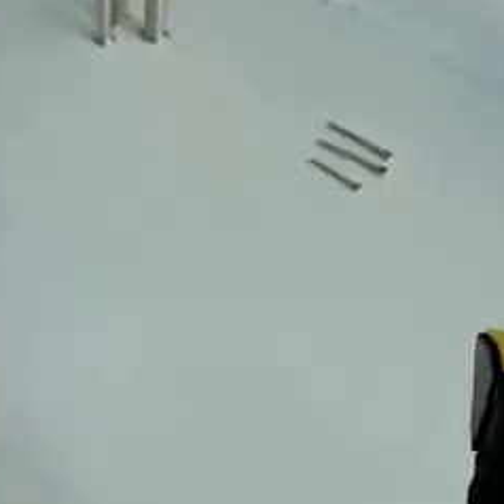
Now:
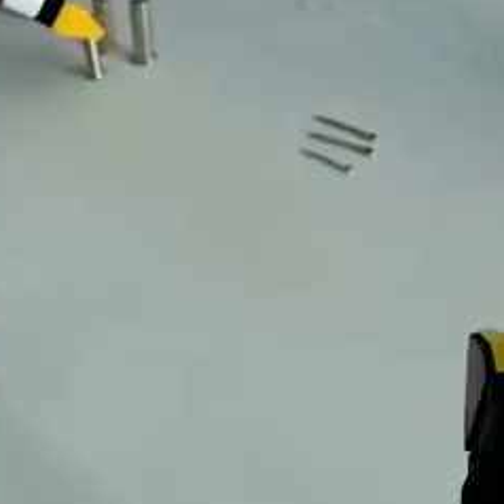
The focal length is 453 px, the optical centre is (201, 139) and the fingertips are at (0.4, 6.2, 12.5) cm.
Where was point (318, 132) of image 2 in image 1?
[330, 141]
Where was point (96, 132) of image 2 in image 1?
[100, 108]
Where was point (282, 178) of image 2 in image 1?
[290, 186]
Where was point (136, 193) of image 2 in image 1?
[132, 183]
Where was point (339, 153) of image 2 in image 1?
[351, 169]
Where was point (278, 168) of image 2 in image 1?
[287, 174]
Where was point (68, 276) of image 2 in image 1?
[53, 266]
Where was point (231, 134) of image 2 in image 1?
[239, 131]
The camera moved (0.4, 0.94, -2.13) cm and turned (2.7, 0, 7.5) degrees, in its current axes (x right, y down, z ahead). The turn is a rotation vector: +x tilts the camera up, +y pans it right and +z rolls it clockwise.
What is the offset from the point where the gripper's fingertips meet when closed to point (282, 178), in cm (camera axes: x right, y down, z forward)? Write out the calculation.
Match in image 1: (290, 186)
Lens distortion: small
With the camera's turn undone = (290, 186) rotated by (-2.7, 0, -7.5) degrees = (297, 196)
Parallax in y = 196 − 178 = 18 px
Pixels from centre = 196 − 139 = 57 px
Depth = (focal length × move down − pixels from centre × move ahead) / parallax = (453 × 0.94 − 57 × (-2.13)) / 18 = (425.82 − (-121.41)) / 18 = 547.23 / 18 = 30.4 cm
Right of the camera = (x − centre x) × depth / focal length = (282 − 201) × 30.4 / 453 = 5.4 cm
Down from the camera = (y − centre y) × depth / focal length = (178 − 139) × 30.4 / 453 = 2.6 cm
Offset = (right, down, depth) − fingertips = (5.4, 2.6, 30.4) − (0.4, 6.2, 12.5) = (5.0, -3.6, 17.9) cm
Between the fingers? no
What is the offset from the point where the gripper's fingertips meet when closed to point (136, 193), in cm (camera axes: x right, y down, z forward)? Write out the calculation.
Match in image 1: (132, 183)
Lens distortion: small
With the camera's turn undone = (132, 183) rotated by (-2.7, 0, -7.5) degrees = (139, 213)
Parallax in y = 213 − 193 = 20 px
Pixels from centre = 213 − 139 = 74 px
Depth = (focal length × move down − pixels from centre × move ahead) / parallax = (453 × 0.94 − 74 × (-2.13)) / 20 = (425.82 − (-157.62)) / 20 = 583.44 / 20 = 29.2 cm
Right of the camera = (x − centre x) × depth / focal length = (136 − 201) × 29.2 / 453 = -4.2 cm
Down from the camera = (y − centre y) × depth / focal length = (193 − 139) × 29.2 / 453 = 3.5 cm
Offset = (right, down, depth) − fingertips = (-4.2, 3.5, 29.2) − (0.4, 6.2, 12.5) = (-4.6, -2.7, 16.7) cm
Between the fingers? no
